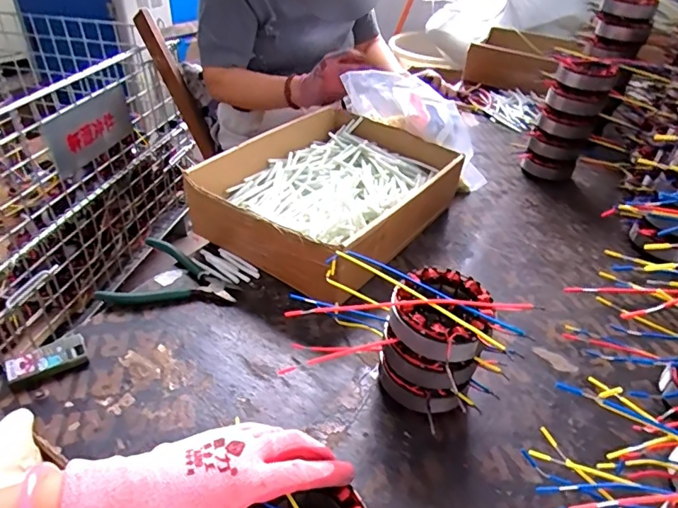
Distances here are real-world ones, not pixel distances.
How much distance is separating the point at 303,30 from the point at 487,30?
55.9cm

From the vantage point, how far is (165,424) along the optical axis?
427 millimetres

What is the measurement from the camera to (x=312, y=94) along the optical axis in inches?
33.58

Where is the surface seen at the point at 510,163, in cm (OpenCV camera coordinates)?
(30.4, -16.0, 86.3)

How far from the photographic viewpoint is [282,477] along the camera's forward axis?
0.325 metres

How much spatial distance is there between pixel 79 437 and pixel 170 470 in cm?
14.7

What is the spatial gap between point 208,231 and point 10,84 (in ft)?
4.458

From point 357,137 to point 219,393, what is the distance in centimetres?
47.1

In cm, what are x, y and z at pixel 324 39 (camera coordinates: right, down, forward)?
(-3.1, -45.6, 103.4)

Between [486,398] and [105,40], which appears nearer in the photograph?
[486,398]

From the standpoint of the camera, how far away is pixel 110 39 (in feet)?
4.390

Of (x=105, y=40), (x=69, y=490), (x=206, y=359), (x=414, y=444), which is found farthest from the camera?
(x=105, y=40)

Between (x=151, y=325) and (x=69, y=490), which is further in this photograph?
(x=151, y=325)

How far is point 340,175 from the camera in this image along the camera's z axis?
0.698 metres

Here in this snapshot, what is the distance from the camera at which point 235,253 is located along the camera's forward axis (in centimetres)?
60.0

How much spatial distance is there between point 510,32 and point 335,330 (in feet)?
3.584

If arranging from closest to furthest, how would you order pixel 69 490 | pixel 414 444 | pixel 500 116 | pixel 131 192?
pixel 69 490 < pixel 414 444 < pixel 500 116 < pixel 131 192

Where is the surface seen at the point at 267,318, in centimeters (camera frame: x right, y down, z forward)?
(-7.9, 7.1, 53.4)

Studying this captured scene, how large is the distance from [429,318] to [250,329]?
0.208 m

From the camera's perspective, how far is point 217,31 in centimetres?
90.4

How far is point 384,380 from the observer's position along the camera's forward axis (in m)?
0.469

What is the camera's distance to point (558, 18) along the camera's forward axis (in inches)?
51.04

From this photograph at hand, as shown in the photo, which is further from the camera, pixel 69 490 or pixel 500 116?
pixel 500 116
